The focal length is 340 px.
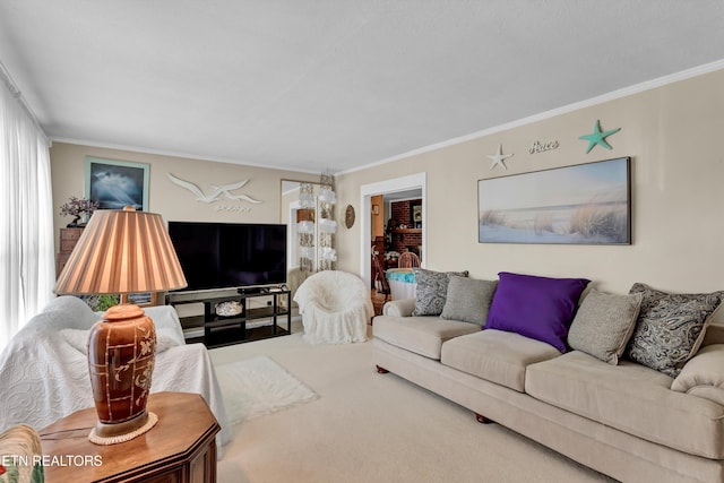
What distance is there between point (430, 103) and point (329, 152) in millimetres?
1836

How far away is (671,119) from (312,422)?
10.6 feet

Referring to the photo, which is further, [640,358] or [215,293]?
[215,293]

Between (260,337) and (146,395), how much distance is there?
10.7 feet

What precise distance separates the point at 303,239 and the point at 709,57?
4598 millimetres

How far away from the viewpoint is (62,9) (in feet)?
5.39

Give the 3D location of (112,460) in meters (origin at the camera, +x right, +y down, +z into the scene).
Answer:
(-0.79, 0.70, 1.09)

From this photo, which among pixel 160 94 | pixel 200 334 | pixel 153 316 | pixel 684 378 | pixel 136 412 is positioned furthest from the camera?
pixel 200 334

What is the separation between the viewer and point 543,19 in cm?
174

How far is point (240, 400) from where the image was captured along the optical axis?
2738mm

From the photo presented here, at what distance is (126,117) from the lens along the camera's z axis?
3.09 m

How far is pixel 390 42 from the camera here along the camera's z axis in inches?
76.2

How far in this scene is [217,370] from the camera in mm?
3355

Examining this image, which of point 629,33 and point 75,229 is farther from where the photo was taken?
point 75,229

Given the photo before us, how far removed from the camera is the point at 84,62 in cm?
214

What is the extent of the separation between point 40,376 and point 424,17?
2682 millimetres

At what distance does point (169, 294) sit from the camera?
411 centimetres

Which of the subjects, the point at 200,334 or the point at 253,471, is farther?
the point at 200,334

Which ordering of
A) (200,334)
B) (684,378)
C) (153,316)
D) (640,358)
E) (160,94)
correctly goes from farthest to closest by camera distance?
(200,334), (153,316), (160,94), (640,358), (684,378)

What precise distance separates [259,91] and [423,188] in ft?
7.37

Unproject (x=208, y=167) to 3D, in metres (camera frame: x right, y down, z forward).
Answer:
(-2.06, -0.99, 4.63)

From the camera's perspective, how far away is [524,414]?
2.15m

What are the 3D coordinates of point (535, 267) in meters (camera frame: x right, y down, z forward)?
(1.56, 0.23, 3.10)
